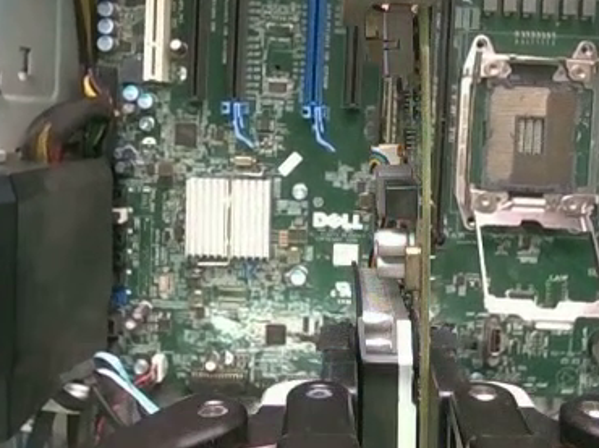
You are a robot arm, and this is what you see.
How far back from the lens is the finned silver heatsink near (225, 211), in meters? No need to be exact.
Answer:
0.33 meters.
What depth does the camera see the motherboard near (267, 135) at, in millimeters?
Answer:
Its depth is about 338 millimeters.
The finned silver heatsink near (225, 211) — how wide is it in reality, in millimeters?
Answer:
Around 44 millimeters, I'd say.
